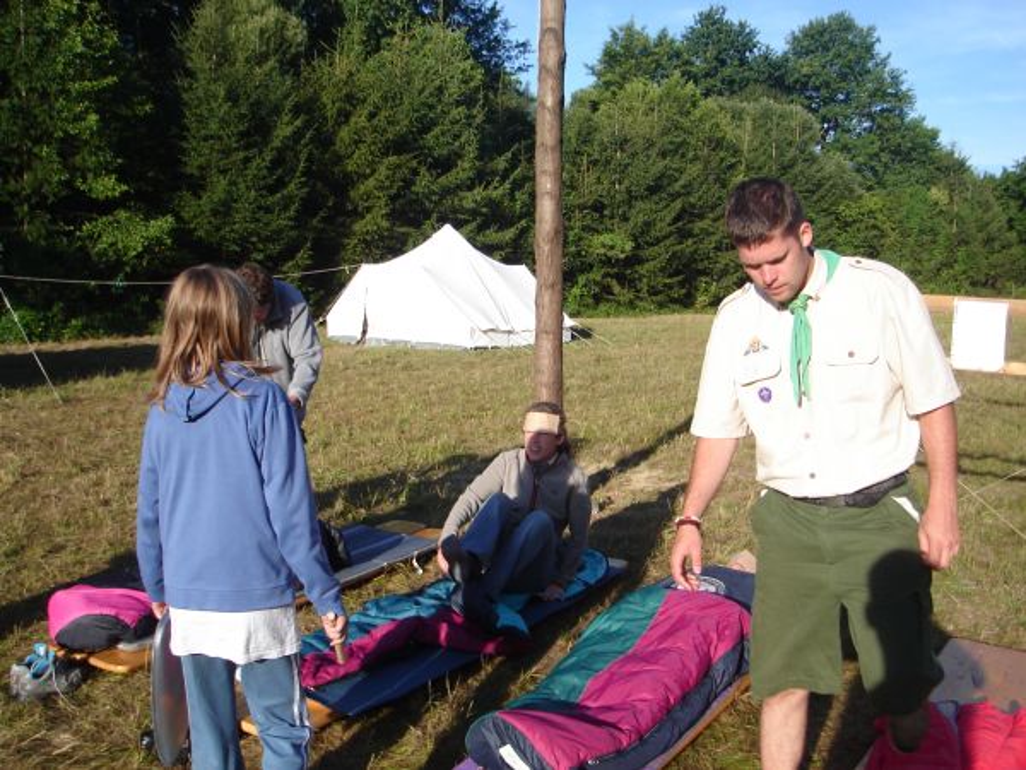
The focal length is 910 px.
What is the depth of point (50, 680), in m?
3.676
